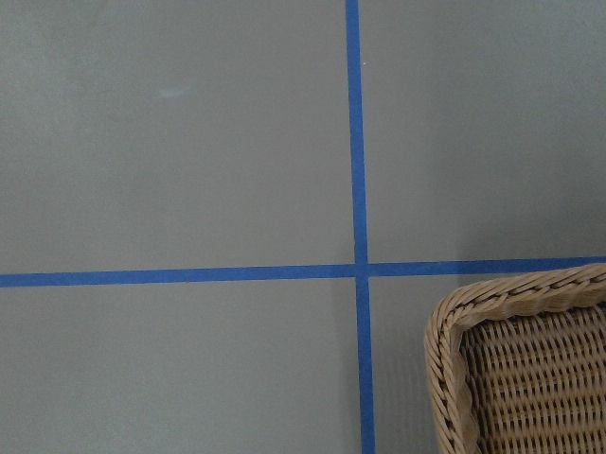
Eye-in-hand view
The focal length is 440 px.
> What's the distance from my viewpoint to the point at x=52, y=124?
Approximately 13.9 in.
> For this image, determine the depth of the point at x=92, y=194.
Approximately 13.8 in.
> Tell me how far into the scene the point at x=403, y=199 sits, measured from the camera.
Approximately 13.4 in.
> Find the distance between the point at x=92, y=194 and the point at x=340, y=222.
Approximately 7.8 in.
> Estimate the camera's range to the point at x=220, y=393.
Approximately 13.3 in.
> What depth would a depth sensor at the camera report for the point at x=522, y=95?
Approximately 13.4 in.
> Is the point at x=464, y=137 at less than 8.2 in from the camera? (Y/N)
N.
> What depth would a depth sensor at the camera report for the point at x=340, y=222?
Approximately 13.4 in.
